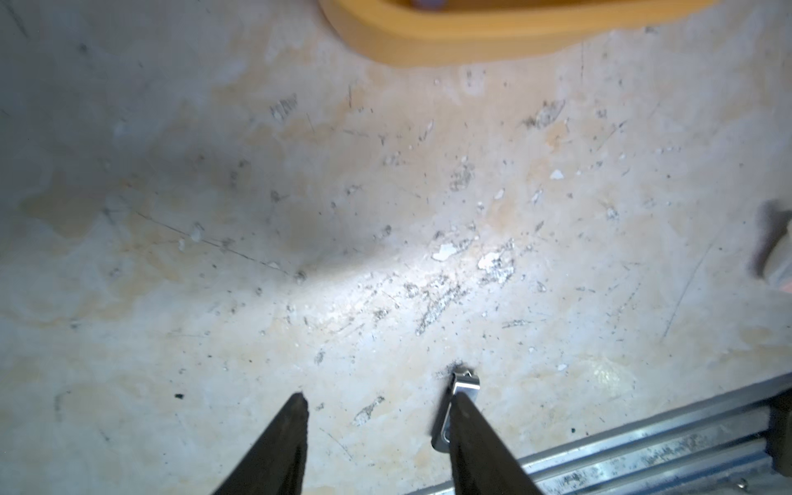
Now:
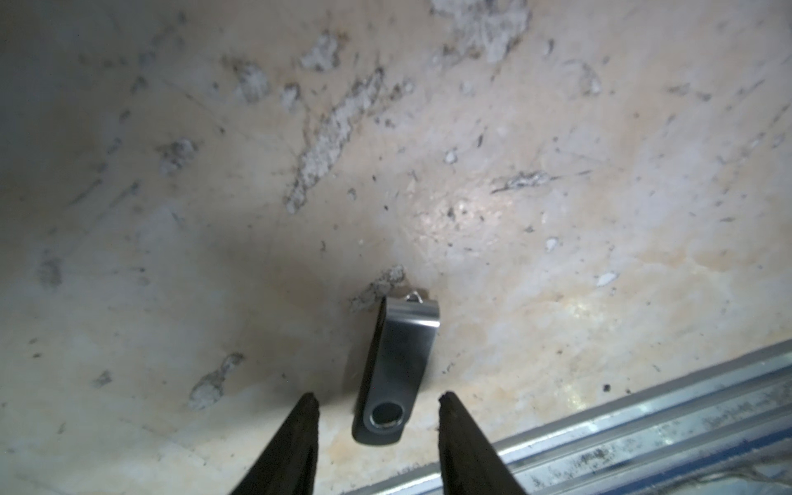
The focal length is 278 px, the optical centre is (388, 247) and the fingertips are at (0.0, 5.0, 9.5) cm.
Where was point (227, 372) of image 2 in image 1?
[375, 406]
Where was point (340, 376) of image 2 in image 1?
[427, 412]
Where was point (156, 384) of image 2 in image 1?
[341, 410]
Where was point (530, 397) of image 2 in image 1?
[528, 433]
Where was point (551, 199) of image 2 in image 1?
[529, 331]
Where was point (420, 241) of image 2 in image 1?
[470, 348]
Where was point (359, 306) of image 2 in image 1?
[440, 376]
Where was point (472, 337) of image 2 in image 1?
[494, 395]
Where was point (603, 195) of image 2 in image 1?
[554, 329]
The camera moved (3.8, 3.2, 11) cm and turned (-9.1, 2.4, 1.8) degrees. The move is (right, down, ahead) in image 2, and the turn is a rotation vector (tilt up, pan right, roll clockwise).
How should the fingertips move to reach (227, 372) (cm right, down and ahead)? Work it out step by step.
In image 1: (375, 406)
Lens distortion: small
Corrected for the turn = (375, 406) rotated by (9.1, -2.4, -1.8) degrees = (369, 353)
Shift in x = 369 − 227 = 142 px
Pixels from centre = 369 − 388 = -19 px
Depth = (focal length × move right − pixels from centre × move ahead) ÷ shift = (278 × 3.8 − (-19) × 11) ÷ 142 = (1056.4 − (-209)) ÷ 142 = 1265.4 ÷ 142 = 8.9 cm
Right of the camera ≈ -5.2 cm
Down from the camera ≈ 3.8 cm
Offset = (right, down, depth) − fingertips = (-5.2, 3.8, 8.9) − (0.0, 5.0, 9.5) = (-5.2, -1.2, -0.6) cm
If I closed now, would that point be between the fingertips? no
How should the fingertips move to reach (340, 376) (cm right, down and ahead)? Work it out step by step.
In image 1: (427, 412)
Lens distortion: small
Corrected for the turn = (427, 412) rotated by (9.1, -2.4, -1.8) degrees = (417, 355)
Shift in x = 417 − 340 = 77 px
Pixels from centre = 417 − 388 = 29 px
Depth = (focal length × move right − pixels from centre × move ahead) ÷ shift = (278 × 3.8 − 29 × 11) ÷ 77 = (1056.4 − 319) ÷ 77 = 737.4 ÷ 77 = 9.6 cm
Right of the camera ≈ -1.6 cm
Down from the camera ≈ 4.2 cm
Offset = (right, down, depth) − fingertips = (-1.6, 4.2, 9.6) − (0.0, 5.0, 9.5) = (-1.6, -0.8, 0.1) cm
If I closed now, would that point be between the fingertips? yes
